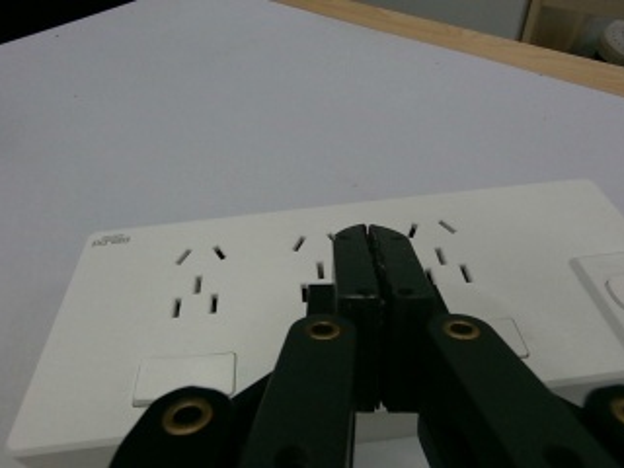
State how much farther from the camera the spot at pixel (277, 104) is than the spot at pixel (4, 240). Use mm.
72 mm.
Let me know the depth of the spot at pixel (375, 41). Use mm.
341 mm.
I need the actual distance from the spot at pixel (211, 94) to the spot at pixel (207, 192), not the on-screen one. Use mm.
107 mm.
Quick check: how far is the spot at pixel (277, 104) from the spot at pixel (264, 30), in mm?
132 mm.
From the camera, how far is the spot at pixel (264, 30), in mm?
374 mm.
